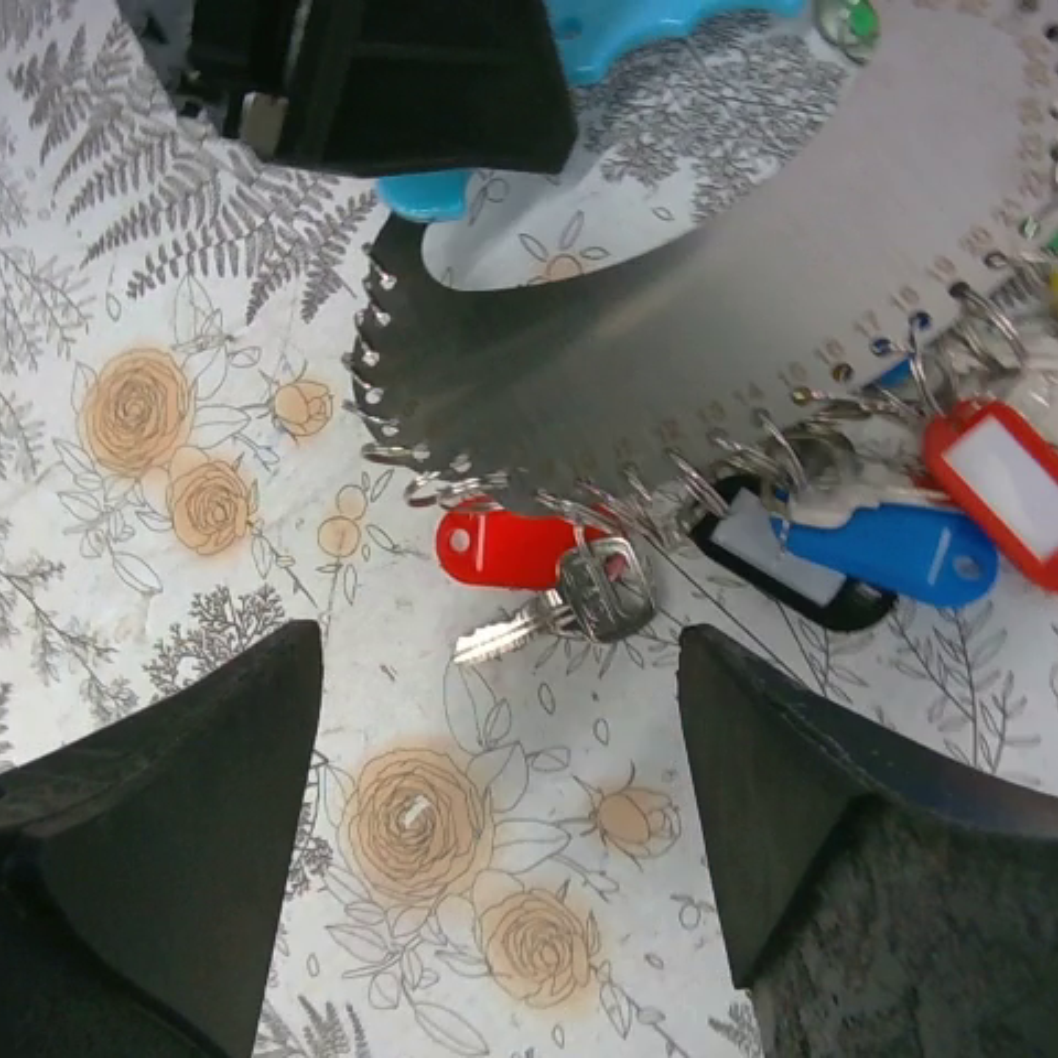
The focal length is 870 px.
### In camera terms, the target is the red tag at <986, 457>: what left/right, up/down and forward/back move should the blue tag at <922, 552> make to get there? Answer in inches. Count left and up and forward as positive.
(-0.5, 0.8, 0.0)

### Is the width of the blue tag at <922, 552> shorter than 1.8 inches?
Yes.

